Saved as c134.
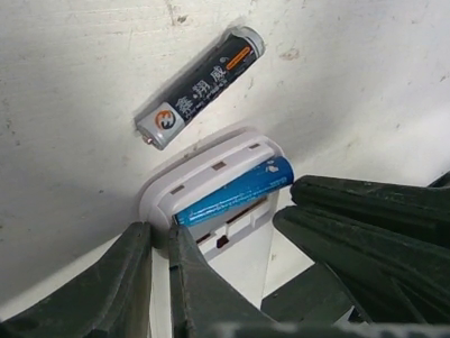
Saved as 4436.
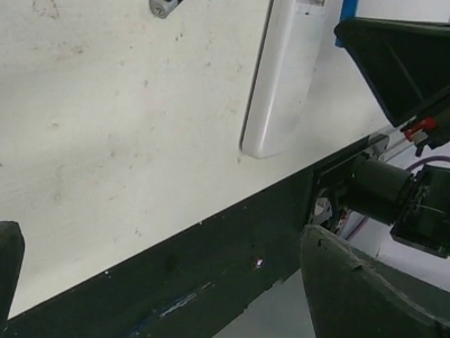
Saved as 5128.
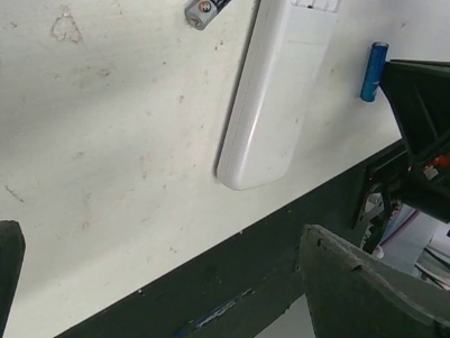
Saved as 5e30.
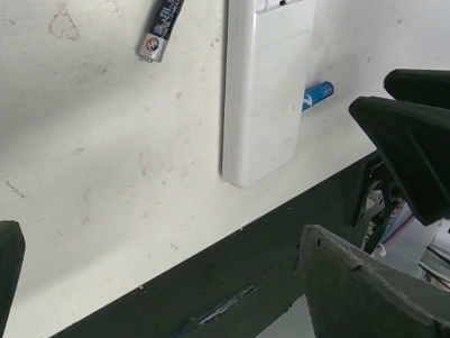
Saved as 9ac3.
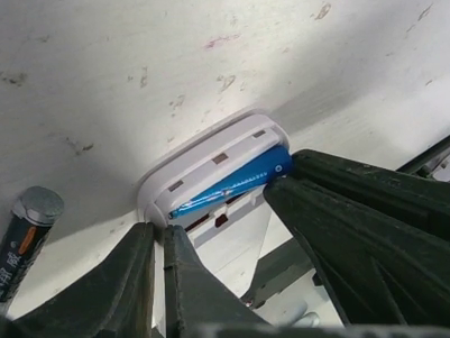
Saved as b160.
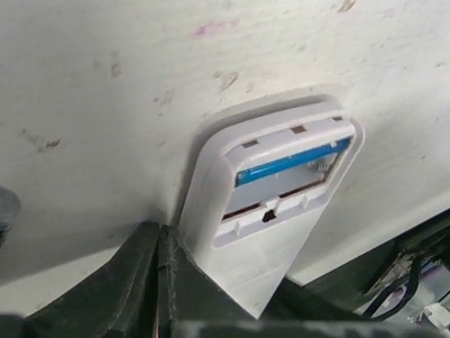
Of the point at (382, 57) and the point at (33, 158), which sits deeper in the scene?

The point at (382, 57).

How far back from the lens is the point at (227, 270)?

167mm.

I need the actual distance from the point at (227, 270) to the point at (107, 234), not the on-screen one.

48mm.

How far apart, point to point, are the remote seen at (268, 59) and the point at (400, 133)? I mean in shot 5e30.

88mm.

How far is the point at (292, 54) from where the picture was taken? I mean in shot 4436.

335mm.

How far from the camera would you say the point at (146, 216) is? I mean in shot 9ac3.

149mm.

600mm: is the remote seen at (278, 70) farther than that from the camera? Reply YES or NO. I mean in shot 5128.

NO.

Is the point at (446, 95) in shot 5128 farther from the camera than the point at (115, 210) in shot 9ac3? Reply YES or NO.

YES.

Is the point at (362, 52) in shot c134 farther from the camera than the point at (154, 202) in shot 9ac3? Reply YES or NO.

YES.

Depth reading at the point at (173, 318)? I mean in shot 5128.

301mm.

